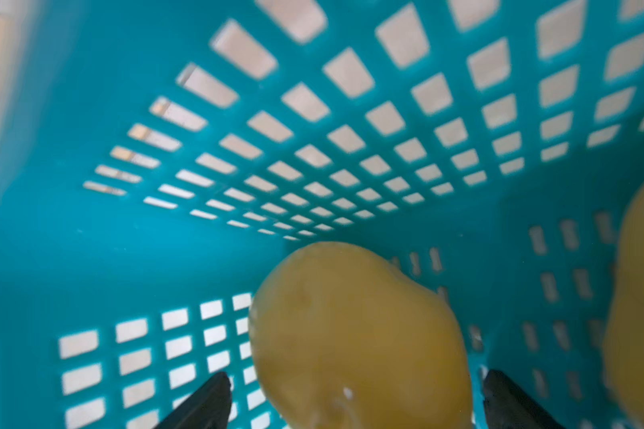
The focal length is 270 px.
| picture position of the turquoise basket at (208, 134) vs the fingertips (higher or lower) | Higher. |
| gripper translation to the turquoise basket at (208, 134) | 1.3 in left, 3.1 in up and 0.2 in forward. |
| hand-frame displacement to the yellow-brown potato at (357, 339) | 0.0 in right, 1.1 in up and 0.2 in back. |
